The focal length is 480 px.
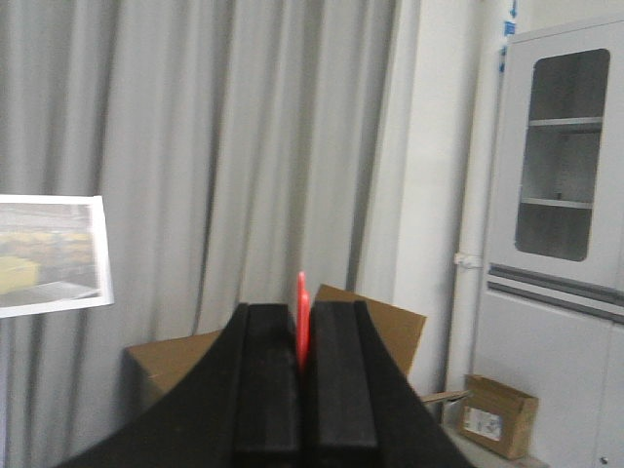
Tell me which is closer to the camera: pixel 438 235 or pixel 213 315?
pixel 213 315

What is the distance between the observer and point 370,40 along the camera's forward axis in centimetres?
166.6

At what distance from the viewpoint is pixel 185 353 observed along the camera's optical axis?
139.5 cm

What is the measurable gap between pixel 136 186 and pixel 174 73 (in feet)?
1.120

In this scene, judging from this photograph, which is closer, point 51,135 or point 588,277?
point 51,135

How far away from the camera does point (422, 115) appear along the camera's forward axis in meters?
1.796

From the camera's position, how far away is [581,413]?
4.772 feet

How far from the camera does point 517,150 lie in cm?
164.0

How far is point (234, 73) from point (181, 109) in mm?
199

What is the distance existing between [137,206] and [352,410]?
1.382 m

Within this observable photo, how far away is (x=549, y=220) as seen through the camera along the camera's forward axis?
155.6 centimetres

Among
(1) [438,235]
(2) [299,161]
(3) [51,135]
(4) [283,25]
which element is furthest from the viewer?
(1) [438,235]

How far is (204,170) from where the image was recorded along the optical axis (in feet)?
4.849

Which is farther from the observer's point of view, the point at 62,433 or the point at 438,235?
the point at 438,235

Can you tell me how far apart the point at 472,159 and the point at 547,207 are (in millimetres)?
339

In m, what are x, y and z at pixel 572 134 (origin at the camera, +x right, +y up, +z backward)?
(0.845, 0.250, -1.506)

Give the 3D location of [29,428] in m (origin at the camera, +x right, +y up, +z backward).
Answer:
(-0.699, -0.553, -1.247)

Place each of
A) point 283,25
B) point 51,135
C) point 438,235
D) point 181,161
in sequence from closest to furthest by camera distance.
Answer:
point 51,135
point 181,161
point 283,25
point 438,235

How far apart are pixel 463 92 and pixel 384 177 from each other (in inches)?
19.09

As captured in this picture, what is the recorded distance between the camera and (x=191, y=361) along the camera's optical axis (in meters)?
1.340

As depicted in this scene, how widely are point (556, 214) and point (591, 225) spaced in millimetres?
118

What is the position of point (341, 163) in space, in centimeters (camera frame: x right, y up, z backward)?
(14.3, 17.8, -168.1)

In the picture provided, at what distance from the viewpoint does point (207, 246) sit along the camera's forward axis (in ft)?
5.018
